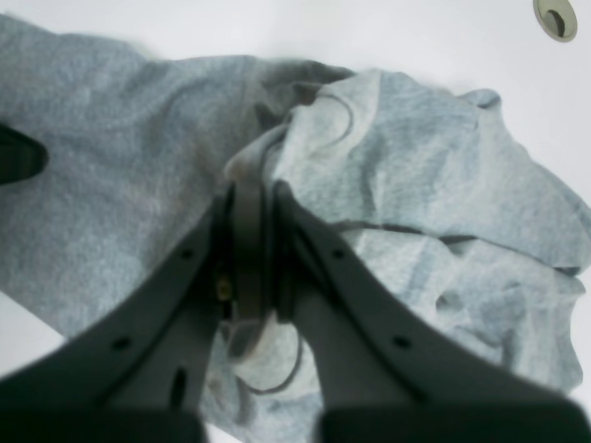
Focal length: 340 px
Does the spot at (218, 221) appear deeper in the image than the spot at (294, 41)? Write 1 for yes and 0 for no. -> 0
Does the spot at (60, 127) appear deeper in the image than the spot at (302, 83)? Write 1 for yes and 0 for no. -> 0
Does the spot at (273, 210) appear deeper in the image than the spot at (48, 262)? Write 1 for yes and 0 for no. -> 0
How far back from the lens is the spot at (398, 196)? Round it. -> 22 centimetres
